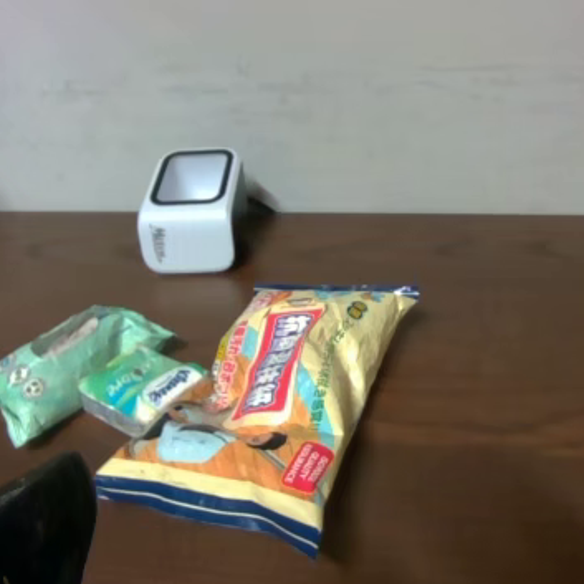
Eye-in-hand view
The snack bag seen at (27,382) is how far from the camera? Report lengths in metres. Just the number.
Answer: 0.327
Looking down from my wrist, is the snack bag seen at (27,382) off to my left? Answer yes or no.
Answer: Yes.
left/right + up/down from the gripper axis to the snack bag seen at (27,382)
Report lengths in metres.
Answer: 0.203 to the left, 0.114 down
